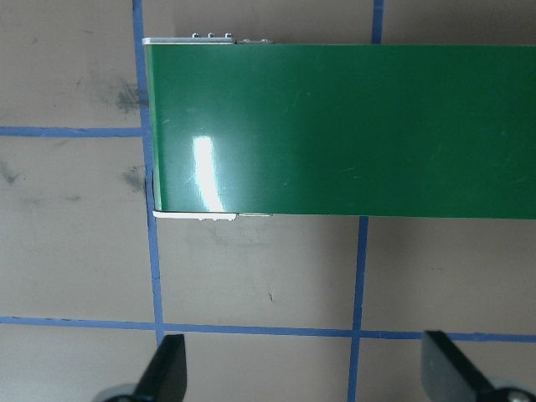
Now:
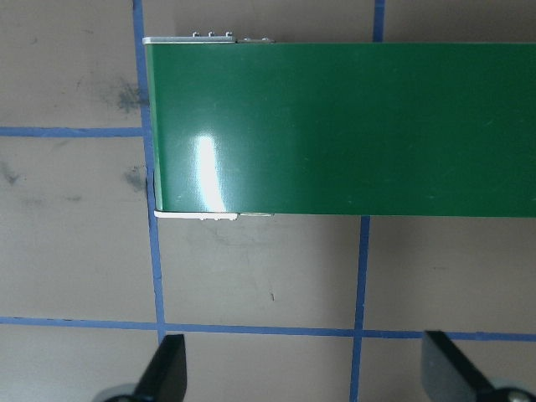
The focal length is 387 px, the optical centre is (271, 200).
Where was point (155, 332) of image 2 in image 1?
[153, 332]
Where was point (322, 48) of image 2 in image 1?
[321, 50]
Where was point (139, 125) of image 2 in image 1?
[138, 125]
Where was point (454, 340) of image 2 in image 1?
[454, 340]
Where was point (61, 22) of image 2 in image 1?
[61, 22]
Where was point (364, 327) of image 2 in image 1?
[362, 328]
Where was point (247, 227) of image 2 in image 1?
[246, 227]
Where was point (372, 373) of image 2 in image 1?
[370, 373]
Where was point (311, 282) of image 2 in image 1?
[310, 283]
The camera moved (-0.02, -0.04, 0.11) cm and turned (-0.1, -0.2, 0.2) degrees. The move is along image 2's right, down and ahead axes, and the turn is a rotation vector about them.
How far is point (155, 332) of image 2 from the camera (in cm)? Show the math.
In image 1: (153, 332)
Lens distortion: small
With the camera's turn undone = (153, 332) rotated by (0.1, 0.2, -0.2) degrees = (155, 332)
Disparity in x = 155 - 155 = 0 px, too small to triangulate
Depth by eye: about 48.2 cm
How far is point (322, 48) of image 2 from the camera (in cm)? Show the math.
In image 1: (321, 50)
Lens distortion: small
With the camera's turn undone = (321, 50) rotated by (0.1, 0.2, -0.2) degrees = (322, 49)
Disparity in y = 49 - 48 = 1 px, too small to triangulate
Depth by eye: about 32.9 cm
